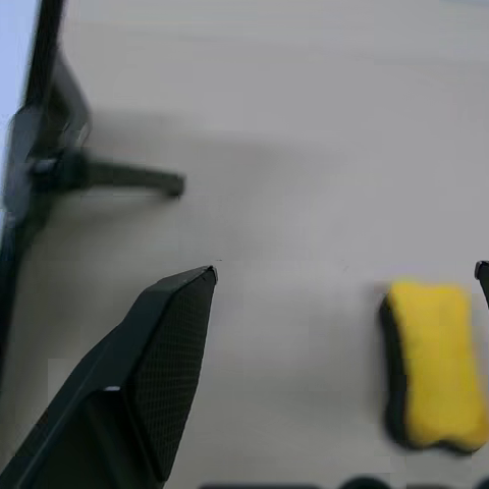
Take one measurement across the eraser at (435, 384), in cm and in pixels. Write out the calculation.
True size: about 7.0 cm
Edge pixels: (431, 284), (439, 448)
Size in pixels = sqrt((439 - 431)^2 + (448 - 284)^2) = 164 px
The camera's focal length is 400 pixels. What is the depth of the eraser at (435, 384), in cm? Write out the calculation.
Depth = focal length * true size / size in pixels = 400 * 7.0 / 164 = 17.1 cm
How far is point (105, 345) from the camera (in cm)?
6.6
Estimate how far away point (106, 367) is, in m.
0.06
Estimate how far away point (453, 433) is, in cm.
15.0
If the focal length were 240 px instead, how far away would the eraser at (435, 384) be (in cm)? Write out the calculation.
Depth = focal length * true size / size in pixels = 240 * 7.0 / 164 = 10.2 cm
